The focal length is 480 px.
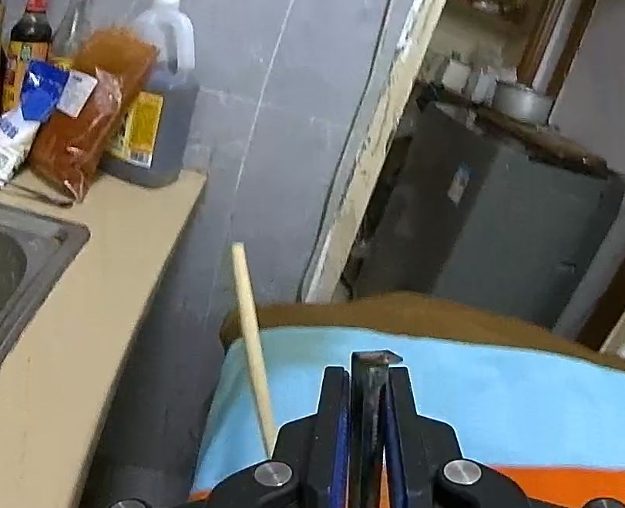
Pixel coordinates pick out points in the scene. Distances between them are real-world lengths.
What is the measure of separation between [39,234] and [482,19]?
1942 millimetres

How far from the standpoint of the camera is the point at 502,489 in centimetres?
7.1

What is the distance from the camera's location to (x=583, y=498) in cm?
30.9

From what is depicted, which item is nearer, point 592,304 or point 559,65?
point 592,304

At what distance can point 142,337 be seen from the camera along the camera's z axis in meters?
0.811

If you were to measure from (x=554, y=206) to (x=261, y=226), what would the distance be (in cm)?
81.8

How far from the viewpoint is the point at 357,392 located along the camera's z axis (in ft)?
0.364

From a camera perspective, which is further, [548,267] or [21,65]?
[548,267]

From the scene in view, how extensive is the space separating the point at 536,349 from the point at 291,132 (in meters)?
0.431

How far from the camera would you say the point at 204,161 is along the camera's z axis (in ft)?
2.191

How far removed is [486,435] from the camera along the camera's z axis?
350 mm

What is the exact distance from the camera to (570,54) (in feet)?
5.101

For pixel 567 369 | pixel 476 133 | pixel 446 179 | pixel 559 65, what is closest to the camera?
pixel 567 369

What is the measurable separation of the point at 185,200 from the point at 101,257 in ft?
0.585

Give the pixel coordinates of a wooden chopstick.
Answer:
(251, 340)

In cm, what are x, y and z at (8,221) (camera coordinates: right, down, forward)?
(-32.0, -3.4, 42.4)

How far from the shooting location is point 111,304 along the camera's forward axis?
0.381 metres

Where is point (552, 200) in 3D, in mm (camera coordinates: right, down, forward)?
(617, -143, 1113)
